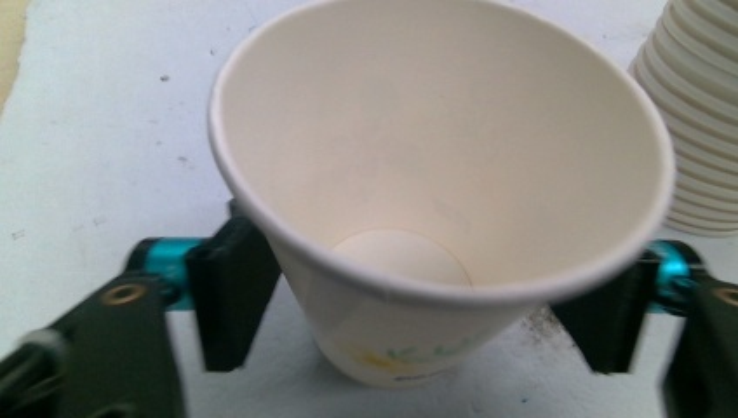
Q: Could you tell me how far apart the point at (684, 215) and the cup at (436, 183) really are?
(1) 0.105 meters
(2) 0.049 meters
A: (1) 0.105 meters
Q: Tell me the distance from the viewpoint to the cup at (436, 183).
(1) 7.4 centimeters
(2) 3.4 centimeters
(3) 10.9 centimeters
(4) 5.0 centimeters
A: (3) 10.9 centimeters
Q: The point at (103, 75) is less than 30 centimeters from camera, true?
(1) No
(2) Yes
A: (2) Yes
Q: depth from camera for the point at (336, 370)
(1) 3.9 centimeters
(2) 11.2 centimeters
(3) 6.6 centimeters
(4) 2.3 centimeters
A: (2) 11.2 centimeters
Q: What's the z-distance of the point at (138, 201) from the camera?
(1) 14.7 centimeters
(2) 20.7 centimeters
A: (1) 14.7 centimeters
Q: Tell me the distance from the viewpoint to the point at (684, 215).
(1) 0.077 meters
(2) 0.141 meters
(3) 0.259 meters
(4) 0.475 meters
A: (2) 0.141 meters
